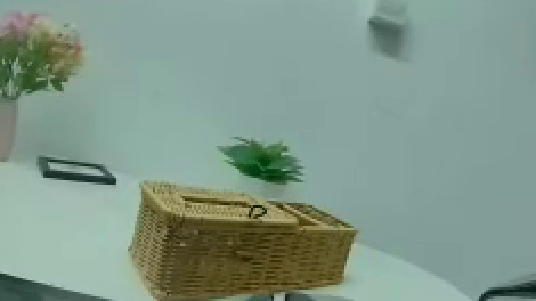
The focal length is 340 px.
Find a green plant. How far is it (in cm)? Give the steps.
Pixel: (268, 160)
Edges: (225, 156), (302, 166)
Size in the image = √((302 - 225)² + (166 - 156)²) = 78 px
Physical size ≈ 16.2 cm
Depth = focal length × physical size / size in the image = 340 × 16.2 / 78 = 70.6 cm
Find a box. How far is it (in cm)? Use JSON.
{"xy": [240, 238], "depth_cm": 39.2}
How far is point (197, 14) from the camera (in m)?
0.86
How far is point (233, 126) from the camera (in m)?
0.87
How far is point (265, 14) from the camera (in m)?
0.88
